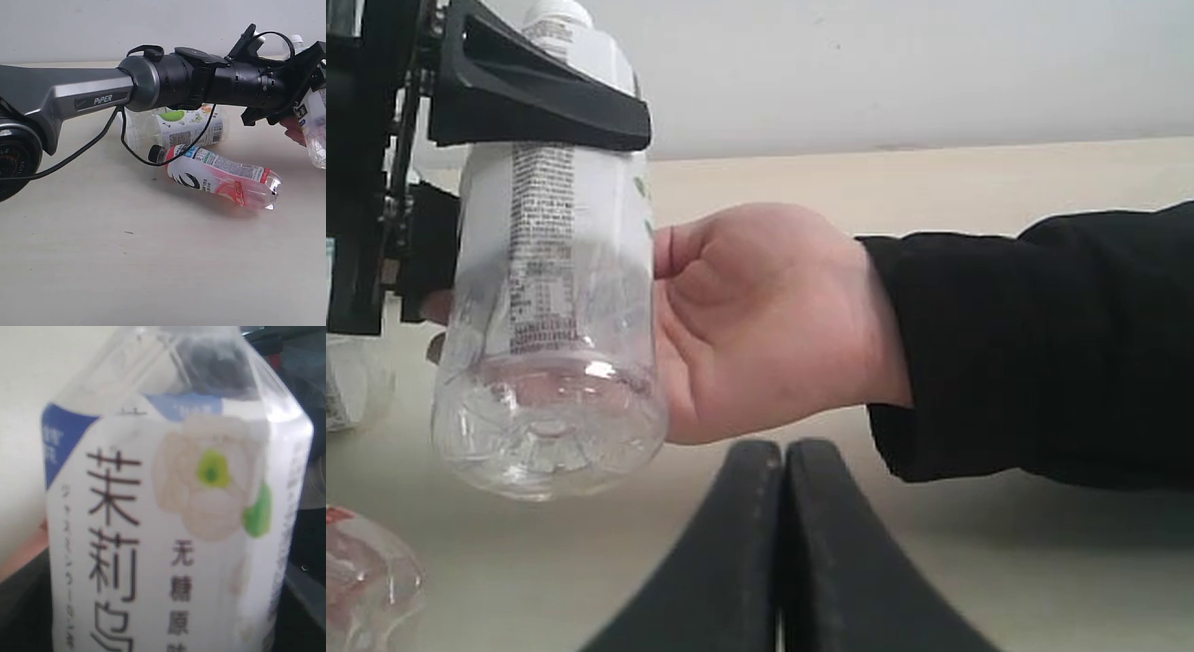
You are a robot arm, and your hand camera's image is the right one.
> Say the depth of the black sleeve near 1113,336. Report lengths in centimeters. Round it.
29
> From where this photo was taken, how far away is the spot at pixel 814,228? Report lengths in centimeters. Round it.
29
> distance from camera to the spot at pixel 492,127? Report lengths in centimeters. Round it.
24
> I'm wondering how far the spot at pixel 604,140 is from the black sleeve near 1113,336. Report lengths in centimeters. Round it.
17
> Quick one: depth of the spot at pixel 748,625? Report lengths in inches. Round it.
3
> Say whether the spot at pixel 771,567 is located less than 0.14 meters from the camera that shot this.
yes
